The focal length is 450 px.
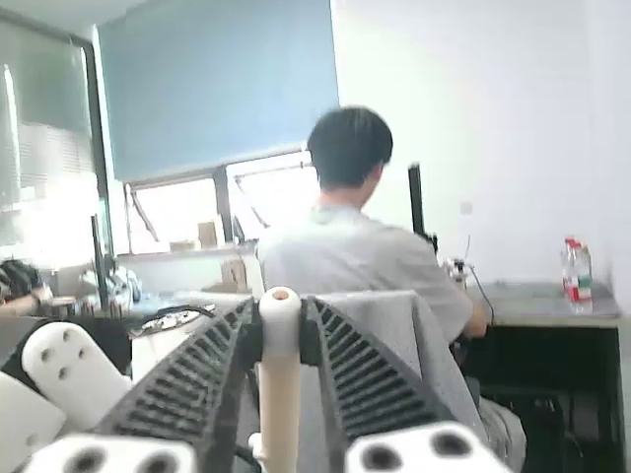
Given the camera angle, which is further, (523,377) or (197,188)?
(197,188)

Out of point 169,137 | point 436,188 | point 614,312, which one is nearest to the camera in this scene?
point 614,312

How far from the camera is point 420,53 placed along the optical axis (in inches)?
76.88

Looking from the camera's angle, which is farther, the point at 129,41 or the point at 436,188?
the point at 129,41

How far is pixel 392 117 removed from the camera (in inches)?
79.47

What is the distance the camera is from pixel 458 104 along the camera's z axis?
1.882 metres

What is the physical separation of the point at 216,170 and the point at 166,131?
1.488 ft

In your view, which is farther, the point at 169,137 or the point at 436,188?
the point at 169,137

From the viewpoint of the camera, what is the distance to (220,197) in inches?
100.82

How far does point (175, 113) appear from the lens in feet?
8.795

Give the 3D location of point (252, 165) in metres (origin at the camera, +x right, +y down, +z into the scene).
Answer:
(-0.308, -0.369, 2.442)

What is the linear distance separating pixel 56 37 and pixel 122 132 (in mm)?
721

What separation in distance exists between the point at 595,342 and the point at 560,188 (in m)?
0.596

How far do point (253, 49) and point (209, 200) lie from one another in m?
0.866

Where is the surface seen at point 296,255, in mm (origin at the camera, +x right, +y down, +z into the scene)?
(-24, 44, 840)

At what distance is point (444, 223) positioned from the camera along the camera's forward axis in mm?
1922

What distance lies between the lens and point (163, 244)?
9.203ft

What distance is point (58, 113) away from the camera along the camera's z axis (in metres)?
2.804

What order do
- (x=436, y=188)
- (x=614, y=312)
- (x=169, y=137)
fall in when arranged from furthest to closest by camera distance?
(x=169, y=137) > (x=436, y=188) > (x=614, y=312)

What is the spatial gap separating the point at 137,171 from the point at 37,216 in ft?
2.025

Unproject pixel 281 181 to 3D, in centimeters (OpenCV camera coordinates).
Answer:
(-14.7, -26.9, 236.6)

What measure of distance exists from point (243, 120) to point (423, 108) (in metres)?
0.989

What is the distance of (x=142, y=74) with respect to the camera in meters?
2.807
